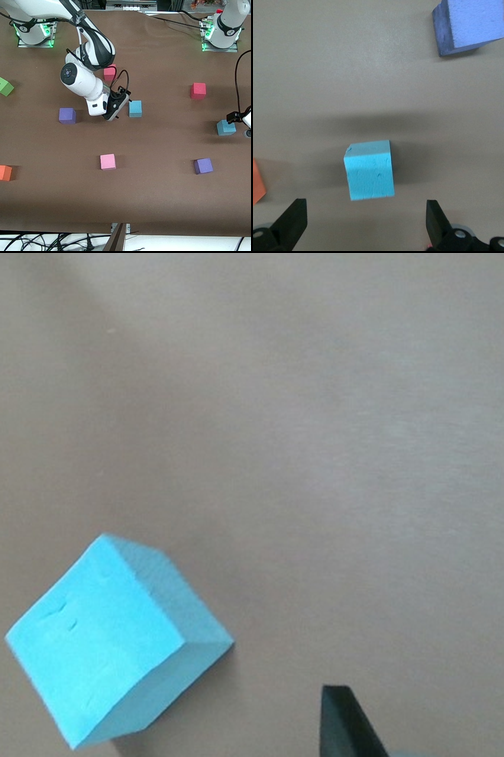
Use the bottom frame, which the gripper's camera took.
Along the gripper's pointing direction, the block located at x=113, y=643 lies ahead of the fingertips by 2 inches.
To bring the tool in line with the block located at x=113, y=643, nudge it left.
